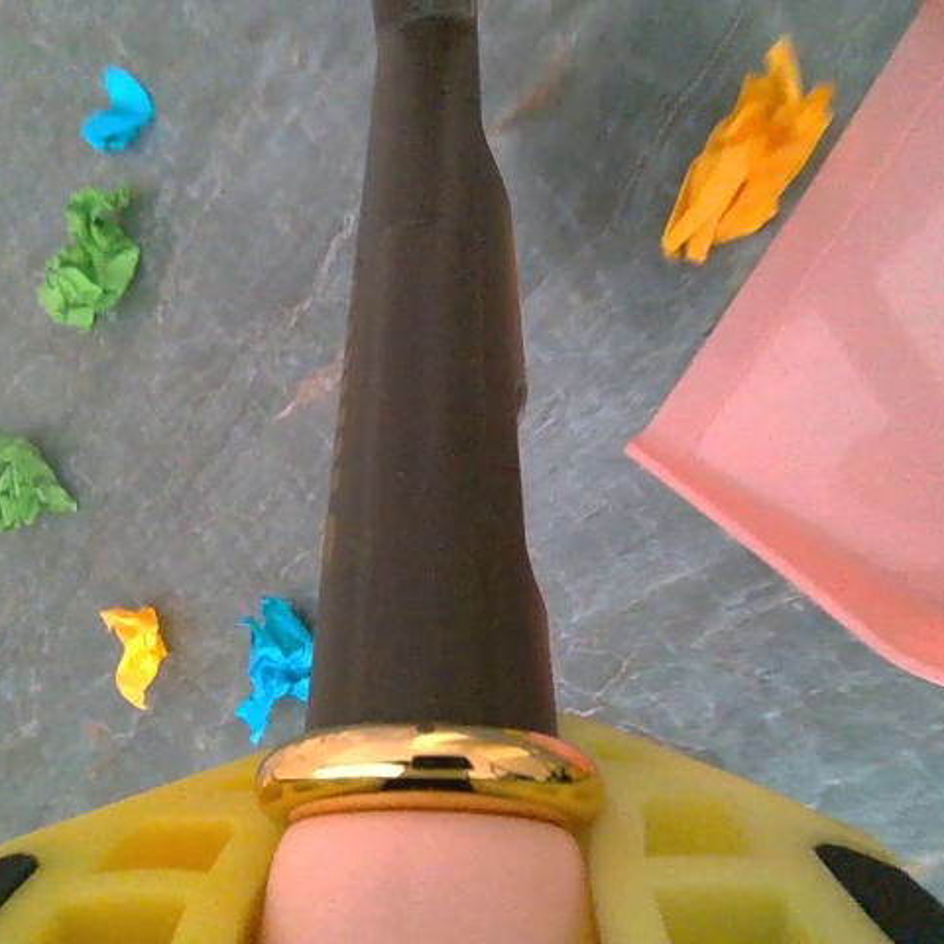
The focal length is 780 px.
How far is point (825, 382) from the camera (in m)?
0.224
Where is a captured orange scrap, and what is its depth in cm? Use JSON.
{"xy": [762, 146], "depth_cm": 21.9}
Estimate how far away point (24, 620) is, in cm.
43.6
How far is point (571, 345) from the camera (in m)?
0.264
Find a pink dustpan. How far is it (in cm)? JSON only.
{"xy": [858, 421], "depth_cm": 22.0}
